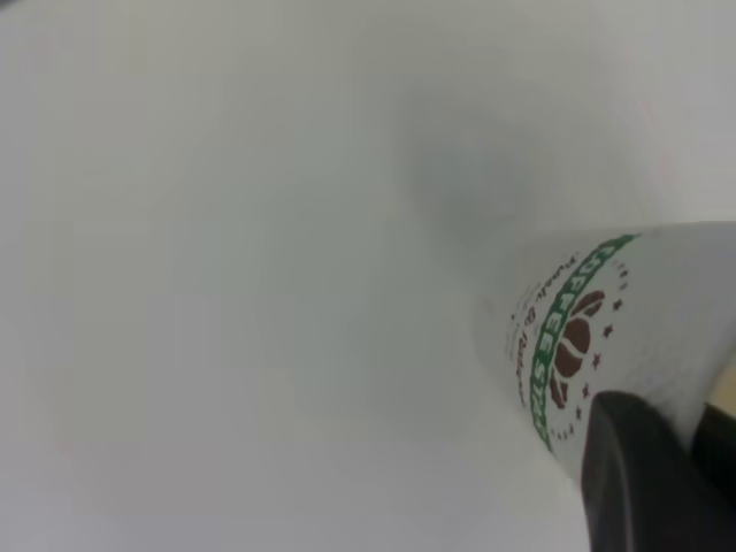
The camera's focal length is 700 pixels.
Question: What distance separates point (250, 406) from the camera? A rough figure will do.
Answer: 328 mm.

Question: What distance separates point (275, 482) from the camera? A rough figure will do.
Answer: 331 mm.

Question: What distance separates point (297, 113) from the camera? A rough figure will do.
Answer: 315 mm.

Question: What distance separates point (431, 466) from the camera? A rough figure will do.
Answer: 327 mm.

Question: What distance separates point (104, 99) from the camera? A rough figure will do.
Answer: 317 mm.

Question: What distance separates point (288, 481) from the camera? A rough figure will do.
Answer: 330 mm.

Question: How far from the camera would you say point (634, 24) is? A rough figure will do.
Answer: 304 mm.

